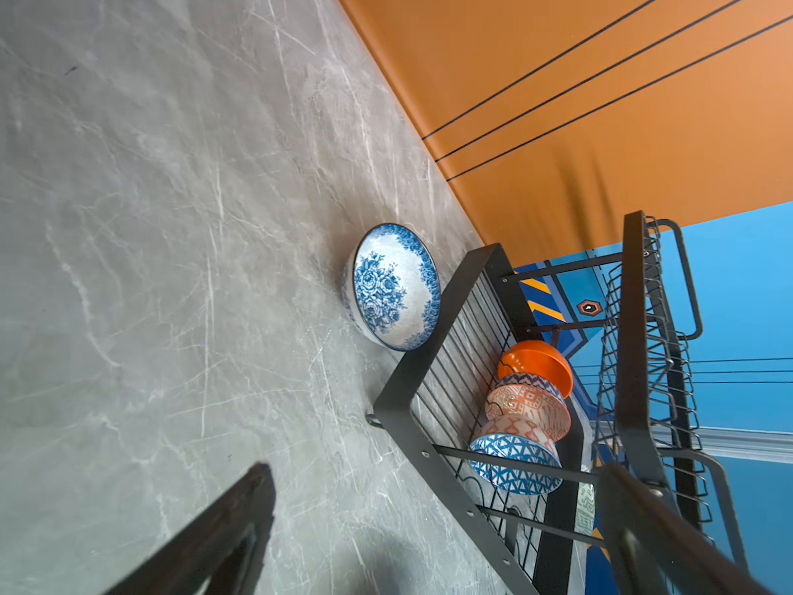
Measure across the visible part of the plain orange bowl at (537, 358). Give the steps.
True size ≈ 10.4 cm
Edge pixels: (504, 354), (572, 376)
Size in pixels = sqrt((572 - 504)^2 + (376 - 354)^2) = 71 px
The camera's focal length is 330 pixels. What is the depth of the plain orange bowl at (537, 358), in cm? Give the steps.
Distance from the camera = focal length * true size / size in pixels = 330 * 10.4 / 71 = 48.3 cm
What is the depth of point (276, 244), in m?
0.292
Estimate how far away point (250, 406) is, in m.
0.257
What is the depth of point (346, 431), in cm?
31.9
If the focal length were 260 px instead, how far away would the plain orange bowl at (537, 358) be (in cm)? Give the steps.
Distance from the camera = focal length * true size / size in pixels = 260 * 10.4 / 71 = 38.1 cm
